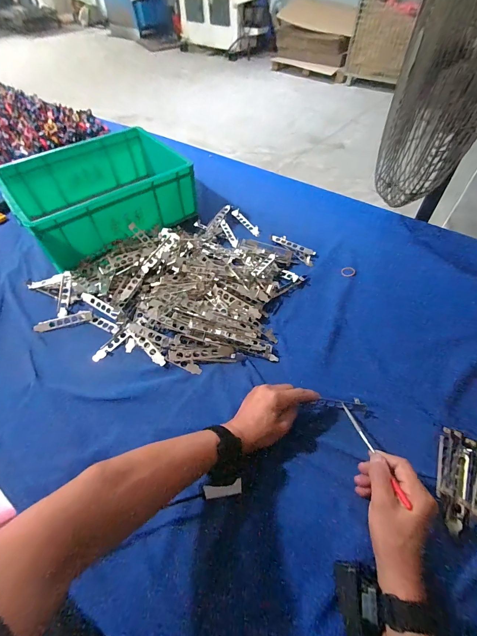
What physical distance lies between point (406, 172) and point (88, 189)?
874 mm

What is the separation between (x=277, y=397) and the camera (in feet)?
1.405

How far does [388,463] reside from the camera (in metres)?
0.374

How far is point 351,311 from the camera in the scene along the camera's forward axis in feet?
2.054

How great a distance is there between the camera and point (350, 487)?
0.408m

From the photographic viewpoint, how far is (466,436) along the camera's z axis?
0.444m

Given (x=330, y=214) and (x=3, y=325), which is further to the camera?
(x=330, y=214)

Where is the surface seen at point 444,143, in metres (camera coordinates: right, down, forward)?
(0.428, -0.362, 0.605)

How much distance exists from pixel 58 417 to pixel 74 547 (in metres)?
0.320

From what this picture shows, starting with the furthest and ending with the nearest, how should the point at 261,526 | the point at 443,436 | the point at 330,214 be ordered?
the point at 330,214
the point at 443,436
the point at 261,526

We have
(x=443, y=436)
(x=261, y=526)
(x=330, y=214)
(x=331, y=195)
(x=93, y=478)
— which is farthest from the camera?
(x=331, y=195)

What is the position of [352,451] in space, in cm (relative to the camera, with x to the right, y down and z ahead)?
(17.1, 19.9, 43.7)

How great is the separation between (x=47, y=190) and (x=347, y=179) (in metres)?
2.338

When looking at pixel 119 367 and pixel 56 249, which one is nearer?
pixel 119 367

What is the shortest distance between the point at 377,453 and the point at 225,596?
0.897 ft

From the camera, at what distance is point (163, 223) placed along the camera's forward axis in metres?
0.791

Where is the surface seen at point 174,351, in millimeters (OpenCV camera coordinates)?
(-122, 63, 556)

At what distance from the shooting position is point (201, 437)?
0.375 meters

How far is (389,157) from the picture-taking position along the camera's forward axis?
2.429 ft

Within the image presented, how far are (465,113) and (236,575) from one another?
2.931 feet

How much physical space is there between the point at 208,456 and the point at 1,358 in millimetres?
481

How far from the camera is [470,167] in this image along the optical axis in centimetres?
92.3

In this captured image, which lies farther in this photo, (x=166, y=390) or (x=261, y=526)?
(x=166, y=390)
